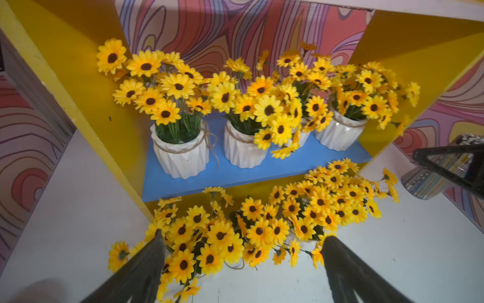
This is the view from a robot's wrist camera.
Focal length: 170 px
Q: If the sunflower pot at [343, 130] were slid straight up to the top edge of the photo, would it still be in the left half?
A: no
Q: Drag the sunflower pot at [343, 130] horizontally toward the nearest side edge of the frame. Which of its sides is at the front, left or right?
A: right
